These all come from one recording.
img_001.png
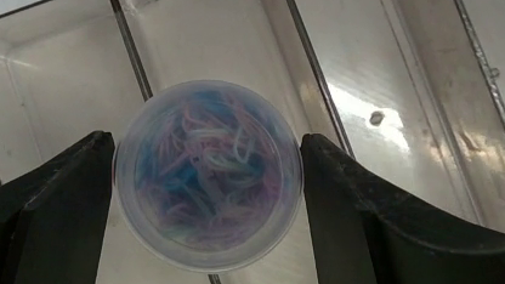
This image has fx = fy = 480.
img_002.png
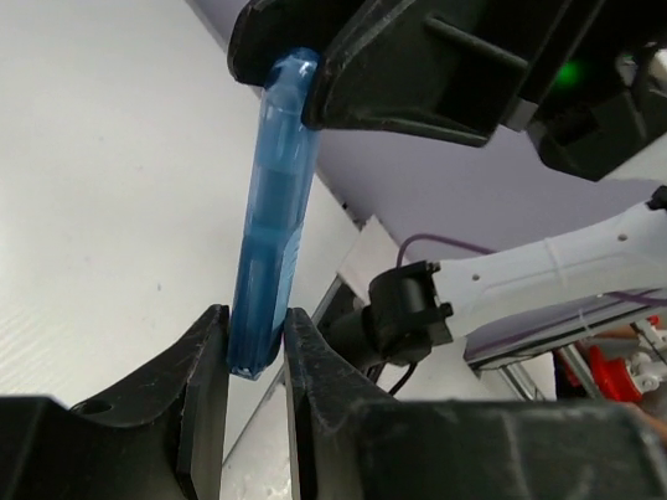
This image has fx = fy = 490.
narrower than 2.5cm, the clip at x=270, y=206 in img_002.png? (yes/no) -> yes
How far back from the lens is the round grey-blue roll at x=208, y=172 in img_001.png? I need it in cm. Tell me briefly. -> The round grey-blue roll at x=208, y=172 in img_001.png sits about 14.0cm away.
